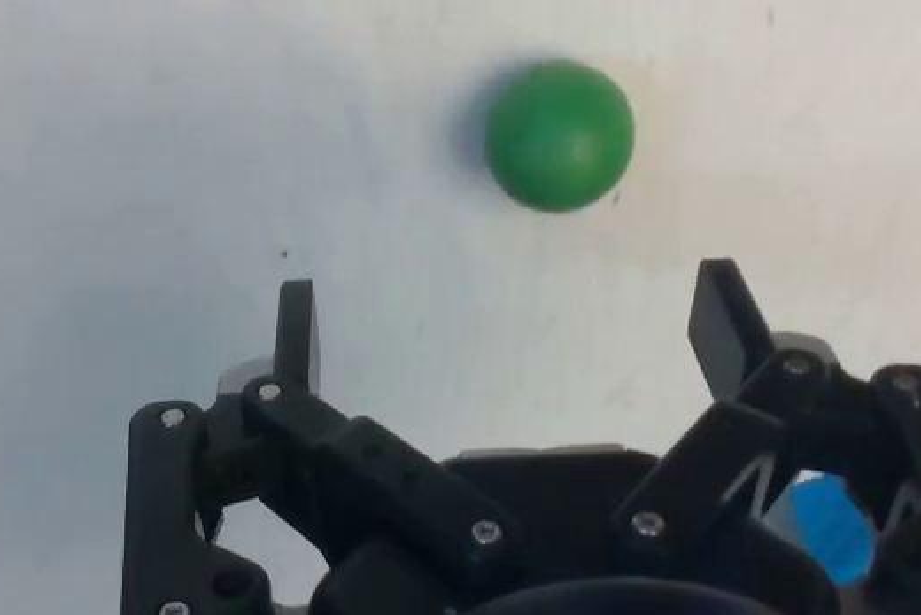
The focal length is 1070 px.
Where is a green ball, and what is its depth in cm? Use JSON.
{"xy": [558, 128], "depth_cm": 30.5}
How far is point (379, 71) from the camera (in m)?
0.33
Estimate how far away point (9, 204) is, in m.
0.36
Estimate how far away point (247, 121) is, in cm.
34.4
